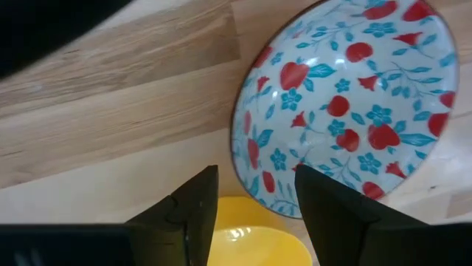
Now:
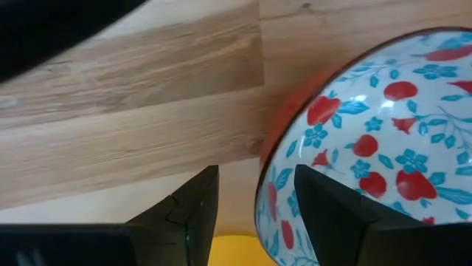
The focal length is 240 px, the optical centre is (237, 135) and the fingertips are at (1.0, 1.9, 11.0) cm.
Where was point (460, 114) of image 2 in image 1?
[409, 66]
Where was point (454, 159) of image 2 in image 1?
[411, 108]
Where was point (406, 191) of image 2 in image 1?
[376, 142]
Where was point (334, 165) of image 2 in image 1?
[311, 125]
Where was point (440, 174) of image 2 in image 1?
[402, 123]
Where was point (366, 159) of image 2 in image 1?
[340, 119]
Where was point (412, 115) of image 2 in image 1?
[374, 73]
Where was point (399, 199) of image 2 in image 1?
[370, 150]
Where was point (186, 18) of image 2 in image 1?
[170, 5]
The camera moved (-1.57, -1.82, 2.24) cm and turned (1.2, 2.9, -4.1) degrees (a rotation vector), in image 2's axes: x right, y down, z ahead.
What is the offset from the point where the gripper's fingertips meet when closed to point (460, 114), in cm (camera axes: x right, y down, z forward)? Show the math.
Match in image 1: (409, 66)
Lens distortion: small
Without the rotation = (409, 66) rotated by (-1.2, -2.9, 4.1) degrees = (395, 85)
Disparity in x = 395 - 460 = -65 px
Pixels from centre = 395 - 237 = 158 px
Depth = (focal length * move right - pixels from centre * move ahead) / disparity = (240 * (-1.57) - 158 * 2.24) / (-65) = (-376.8 - 353.92) / (-65) = -730.72 / (-65) = 11.2 cm
Right of the camera ≈ 10.6 cm
Down from the camera ≈ -1.0 cm
Offset = (right, down, depth) - fingertips = (10.6, -1.0, 11.2) - (1.0, 1.9, 11.0) = (9.6, -2.9, 0.2) cm
Between the fingers? no
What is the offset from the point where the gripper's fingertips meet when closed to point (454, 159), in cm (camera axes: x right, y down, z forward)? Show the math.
Match in image 1: (411, 108)
Lens distortion: small
Without the rotation = (411, 108) rotated by (-1.2, -2.9, 4.1) degrees = (394, 126)
Disparity in x = 394 - 454 = -60 px
Pixels from centre = 394 - 237 = 157 px
Depth = (focal length * move right - pixels from centre * move ahead) / disparity = (240 * (-1.57) - 157 * 2.24) / (-60) = (-376.8 - 351.68) / (-60) = -728.48 / (-60) = 12.1 cm
Right of the camera ≈ 11.1 cm
Down from the camera ≈ 1.3 cm
Offset = (right, down, depth) - fingertips = (11.1, 1.3, 12.1) - (1.0, 1.9, 11.0) = (10.1, -0.6, 1.1) cm
Between the fingers? no
